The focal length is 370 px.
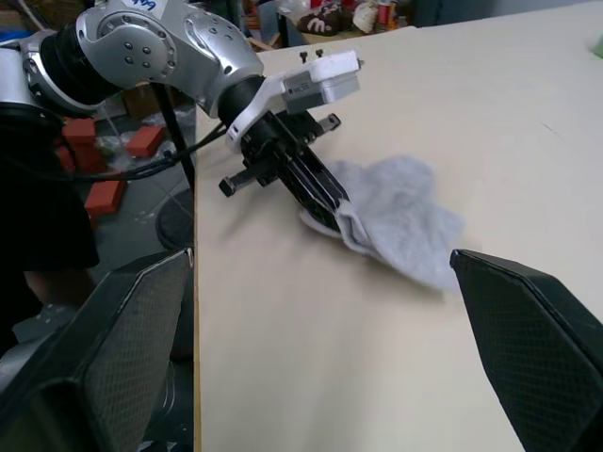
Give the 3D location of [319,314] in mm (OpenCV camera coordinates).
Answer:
(12, 60, 246)

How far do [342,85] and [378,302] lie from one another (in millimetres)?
144

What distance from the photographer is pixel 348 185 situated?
1.054ft

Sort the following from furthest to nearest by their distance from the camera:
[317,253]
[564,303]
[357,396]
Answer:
[317,253], [357,396], [564,303]

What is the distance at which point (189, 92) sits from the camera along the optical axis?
0.937 feet

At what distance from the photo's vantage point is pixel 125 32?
0.240 m

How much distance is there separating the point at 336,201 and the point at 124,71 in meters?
0.179

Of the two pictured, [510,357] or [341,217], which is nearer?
[510,357]

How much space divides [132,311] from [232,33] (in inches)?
10.47

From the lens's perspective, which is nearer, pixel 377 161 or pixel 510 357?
pixel 510 357

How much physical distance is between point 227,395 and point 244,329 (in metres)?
0.044

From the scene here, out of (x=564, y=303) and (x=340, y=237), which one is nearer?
(x=564, y=303)

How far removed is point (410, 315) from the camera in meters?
0.235

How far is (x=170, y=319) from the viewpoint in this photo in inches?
3.37

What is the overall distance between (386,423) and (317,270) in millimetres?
112

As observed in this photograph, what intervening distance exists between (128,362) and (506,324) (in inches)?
2.93

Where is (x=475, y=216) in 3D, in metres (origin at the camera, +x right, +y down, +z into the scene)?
(0.139, -0.006, 0.293)

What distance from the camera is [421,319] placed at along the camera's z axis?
231 mm

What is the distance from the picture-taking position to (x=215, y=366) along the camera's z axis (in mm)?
229

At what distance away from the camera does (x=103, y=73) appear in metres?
0.263

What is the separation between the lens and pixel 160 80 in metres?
0.271

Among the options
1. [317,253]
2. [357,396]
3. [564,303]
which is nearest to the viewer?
[564,303]

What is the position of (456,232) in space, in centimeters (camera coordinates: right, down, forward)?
(11.5, 0.6, 27.4)
